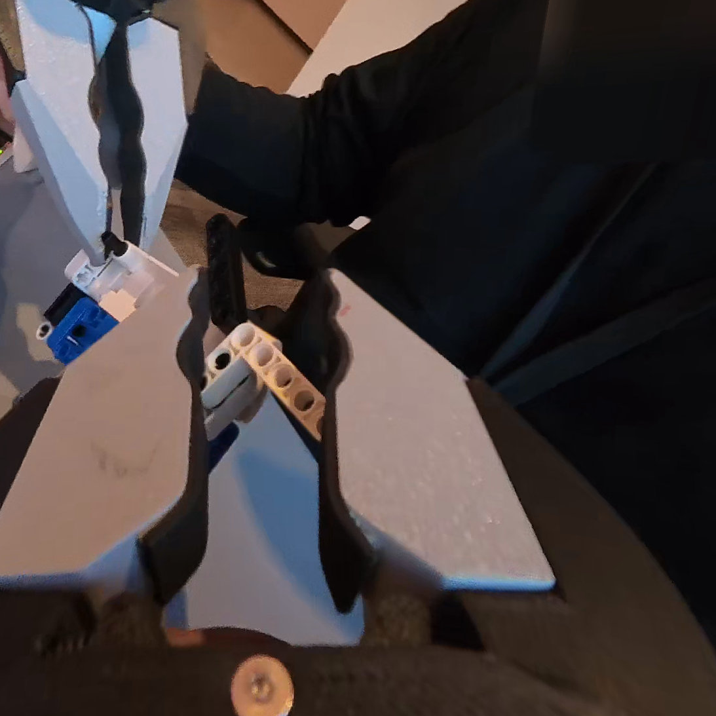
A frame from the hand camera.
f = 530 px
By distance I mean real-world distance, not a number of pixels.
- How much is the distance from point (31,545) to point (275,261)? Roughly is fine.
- about 44 centimetres
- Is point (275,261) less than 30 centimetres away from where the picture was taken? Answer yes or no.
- no
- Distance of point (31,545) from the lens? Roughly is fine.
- about 6 centimetres
